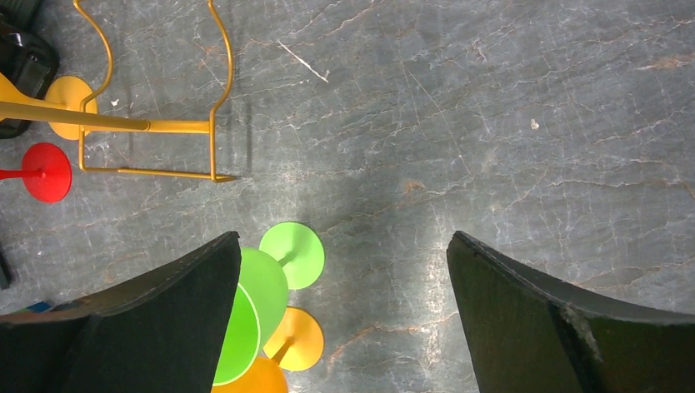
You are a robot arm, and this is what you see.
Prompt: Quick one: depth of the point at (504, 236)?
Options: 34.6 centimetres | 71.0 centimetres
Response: 34.6 centimetres

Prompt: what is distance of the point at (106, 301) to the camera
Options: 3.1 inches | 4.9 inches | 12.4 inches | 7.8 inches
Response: 3.1 inches

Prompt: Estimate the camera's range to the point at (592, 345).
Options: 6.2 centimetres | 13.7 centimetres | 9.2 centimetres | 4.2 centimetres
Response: 6.2 centimetres

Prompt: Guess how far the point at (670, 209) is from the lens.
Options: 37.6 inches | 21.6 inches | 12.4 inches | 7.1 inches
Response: 12.4 inches

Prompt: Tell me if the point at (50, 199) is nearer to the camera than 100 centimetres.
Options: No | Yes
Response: Yes

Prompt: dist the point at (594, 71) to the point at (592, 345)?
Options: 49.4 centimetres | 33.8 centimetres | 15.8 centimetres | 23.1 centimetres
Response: 33.8 centimetres

